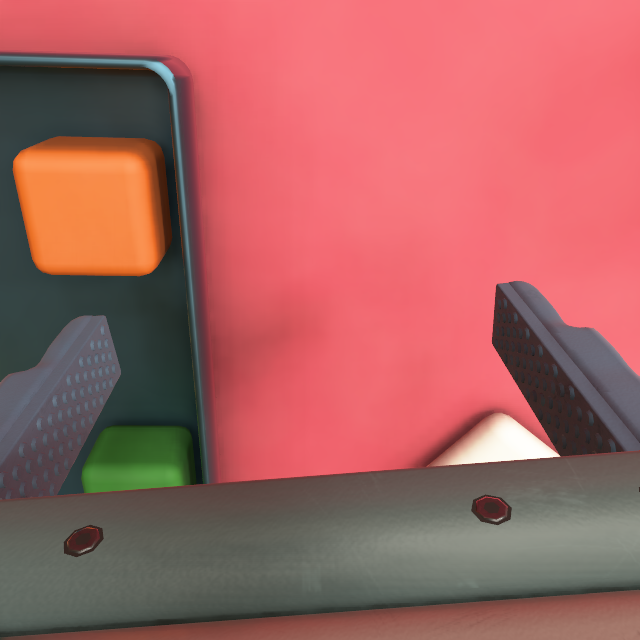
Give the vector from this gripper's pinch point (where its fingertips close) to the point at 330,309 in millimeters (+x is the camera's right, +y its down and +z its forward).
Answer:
(9, -7, 64)

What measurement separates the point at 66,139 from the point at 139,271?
0.049 meters

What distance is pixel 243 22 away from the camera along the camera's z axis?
0.590 feet

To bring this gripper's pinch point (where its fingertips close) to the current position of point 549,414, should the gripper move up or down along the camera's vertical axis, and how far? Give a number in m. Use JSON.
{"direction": "down", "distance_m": 0.019}

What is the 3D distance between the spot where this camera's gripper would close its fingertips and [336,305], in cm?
6.5

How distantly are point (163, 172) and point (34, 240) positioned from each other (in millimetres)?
46

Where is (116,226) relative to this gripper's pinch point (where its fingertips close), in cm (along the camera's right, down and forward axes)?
(-5.7, -3.1, 0.8)

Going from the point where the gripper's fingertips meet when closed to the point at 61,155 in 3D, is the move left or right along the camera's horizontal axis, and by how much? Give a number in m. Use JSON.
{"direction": "left", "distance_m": 0.071}

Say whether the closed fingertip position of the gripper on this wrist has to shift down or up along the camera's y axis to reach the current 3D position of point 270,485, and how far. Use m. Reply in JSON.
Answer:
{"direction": "down", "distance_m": 0.020}

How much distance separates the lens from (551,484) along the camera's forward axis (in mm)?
72

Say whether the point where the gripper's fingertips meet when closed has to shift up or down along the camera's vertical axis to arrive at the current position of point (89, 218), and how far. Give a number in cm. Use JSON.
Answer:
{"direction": "up", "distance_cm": 3.3}

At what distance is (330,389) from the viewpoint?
0.246 metres

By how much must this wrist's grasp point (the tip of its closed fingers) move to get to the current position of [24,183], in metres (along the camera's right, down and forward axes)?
(-0.082, -0.043, 0.001)

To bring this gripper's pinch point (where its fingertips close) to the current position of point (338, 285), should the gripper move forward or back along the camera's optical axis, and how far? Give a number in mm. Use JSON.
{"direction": "forward", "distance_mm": 59}

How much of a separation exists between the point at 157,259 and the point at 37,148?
0.047m

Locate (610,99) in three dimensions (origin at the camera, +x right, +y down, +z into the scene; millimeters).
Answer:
(100, -76, 193)

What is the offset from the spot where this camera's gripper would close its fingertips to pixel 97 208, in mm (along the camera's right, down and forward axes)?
(-62, -36, 5)

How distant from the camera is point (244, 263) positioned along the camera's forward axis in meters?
0.218

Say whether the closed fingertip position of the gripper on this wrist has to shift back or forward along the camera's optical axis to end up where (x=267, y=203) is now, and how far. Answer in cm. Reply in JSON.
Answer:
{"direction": "forward", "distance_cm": 4.3}

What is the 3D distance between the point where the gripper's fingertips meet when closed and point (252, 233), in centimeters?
6.3
